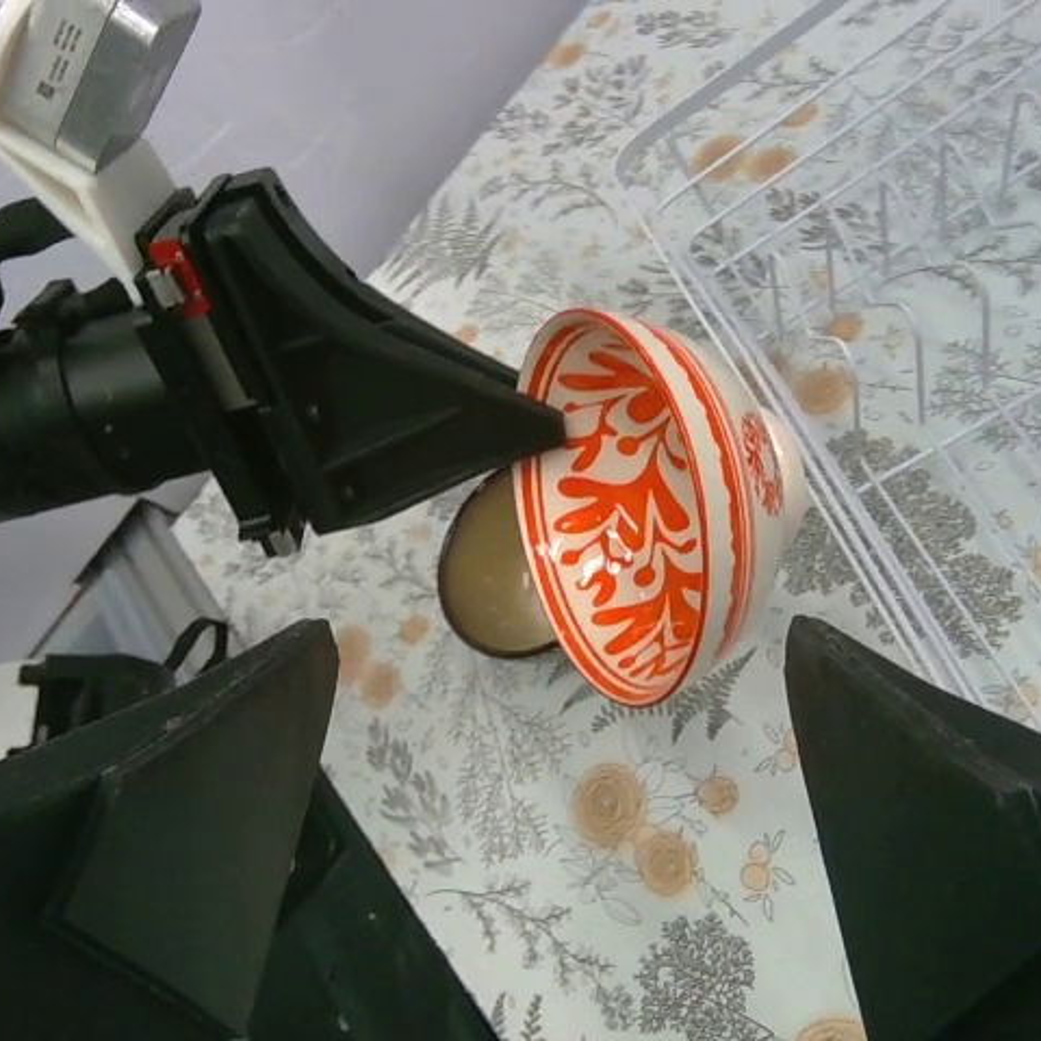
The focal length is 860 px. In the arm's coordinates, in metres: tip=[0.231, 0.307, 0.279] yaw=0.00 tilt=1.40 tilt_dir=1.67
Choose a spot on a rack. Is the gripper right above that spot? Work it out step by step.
Rack: at (964, 239)
Going straight down, the gripper lands at: (878, 842)
Error right in the picture ≈ 0.093 m
Error up in the picture ≈ 0.290 m
Picture right, in the arm's axes = (cos(yaw), sin(yaw)) = (cos(0.00), sin(0.00)) = (1.000, 0.000)
Picture up, in the arm's axes = (-sin(yaw), cos(yaw)) = (0.000, 1.000)
Move = error right × picture right + error up × picture up = 0.093 × (1.000, 0.000) + 0.290 × (0.000, 1.000) = (0.093, 0.290) m
Target = tip + move = (0.231, 0.307) + (0.093, 0.290) = (0.324, 0.597) m
Distance to move = √(0.093² + 0.290²) = 0.305 m
Lined up (within 0.02 m)? 0.305 ≥ 0.02, so no
